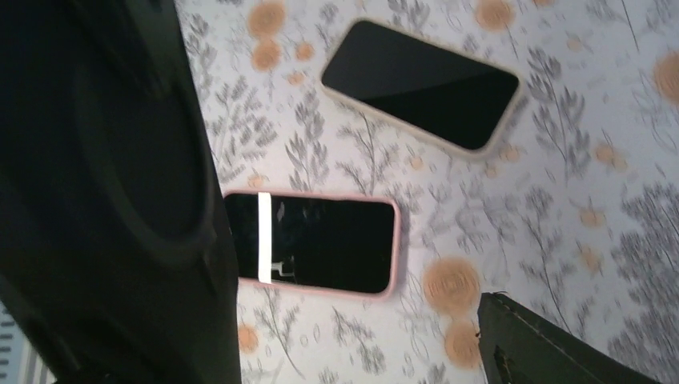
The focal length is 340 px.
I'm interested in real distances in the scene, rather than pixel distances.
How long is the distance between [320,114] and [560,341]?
25.7 centimetres

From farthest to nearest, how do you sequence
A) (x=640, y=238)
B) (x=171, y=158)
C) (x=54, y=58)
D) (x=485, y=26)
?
(x=485, y=26), (x=640, y=238), (x=171, y=158), (x=54, y=58)

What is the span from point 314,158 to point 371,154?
0.049 metres

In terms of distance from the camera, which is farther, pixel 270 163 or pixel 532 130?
pixel 270 163

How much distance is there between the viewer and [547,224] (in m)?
0.238

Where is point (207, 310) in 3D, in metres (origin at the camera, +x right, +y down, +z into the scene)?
(-0.037, 0.032, 0.094)

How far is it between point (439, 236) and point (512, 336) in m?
0.178

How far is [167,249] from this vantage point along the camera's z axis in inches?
2.98

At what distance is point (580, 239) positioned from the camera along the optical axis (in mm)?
232

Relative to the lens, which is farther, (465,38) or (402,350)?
(465,38)

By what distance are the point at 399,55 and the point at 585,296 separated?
0.720ft

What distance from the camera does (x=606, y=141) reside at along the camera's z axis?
24.1 cm

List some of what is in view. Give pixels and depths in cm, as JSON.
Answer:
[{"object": "beige-cased phone", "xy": [420, 84], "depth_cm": 26.9}]

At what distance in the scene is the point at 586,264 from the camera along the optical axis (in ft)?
0.748

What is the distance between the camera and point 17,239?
0.048m

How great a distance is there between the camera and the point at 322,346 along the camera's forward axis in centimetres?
25.6

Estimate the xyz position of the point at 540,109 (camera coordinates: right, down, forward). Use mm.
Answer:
(149, -64, 255)

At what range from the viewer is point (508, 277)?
23.7 centimetres
